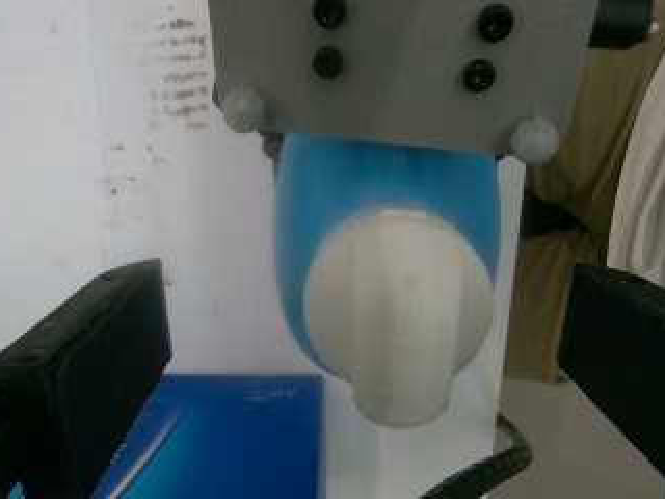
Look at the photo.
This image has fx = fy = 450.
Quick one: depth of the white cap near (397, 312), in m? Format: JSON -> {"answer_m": 0.07}
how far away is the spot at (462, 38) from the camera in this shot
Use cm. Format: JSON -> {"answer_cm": 6}
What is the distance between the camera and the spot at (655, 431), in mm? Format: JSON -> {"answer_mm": 74}
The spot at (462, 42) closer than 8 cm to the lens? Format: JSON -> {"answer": true}
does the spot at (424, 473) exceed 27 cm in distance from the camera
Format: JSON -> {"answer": true}
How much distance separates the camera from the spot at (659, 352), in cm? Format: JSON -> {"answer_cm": 7}
